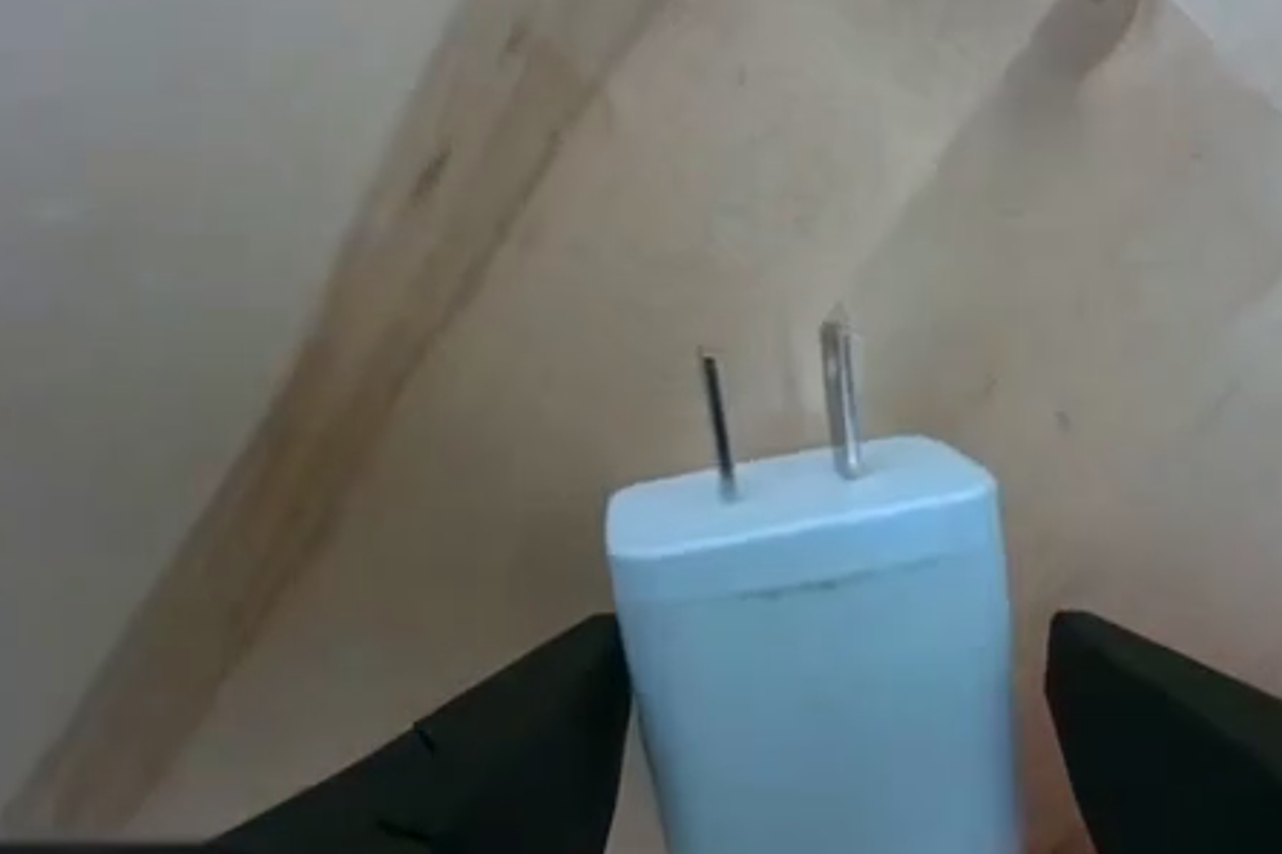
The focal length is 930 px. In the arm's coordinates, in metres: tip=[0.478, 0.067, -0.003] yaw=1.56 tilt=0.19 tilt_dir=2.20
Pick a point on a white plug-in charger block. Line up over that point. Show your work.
White plug-in charger block: pixel (817, 688)
Where the gripper would land: (847, 645)
Error right in the image ≈ -0.008 m
Error up in the image ≈ 0.005 m (measured in the arm's xy plane; from this camera angle, the point appears below the landing spot)
Image right, in the arm's axes = (cos(yaw), sin(yaw)) = (cos(1.56), sin(1.56)) = (0.011, 1.000)
Image up, in the arm's axes = (-sin(yaw), cos(yaw)) = (-1.000, 0.011)
Move = error right * image right + error up * image up = -0.008 * (0.011, 1.000) + 0.005 * (-1.000, 0.011) = (-0.005, -0.008) m
Goal = tip + move = (0.478, 0.067) + (-0.005, -0.008) = (0.473, 0.059) m
Length of the move = sqrt((-0.005)^2 + (-0.008)^2) = 0.009 m
Already lined up (within 0.02 m)? 0.009 < 0.02, so yes
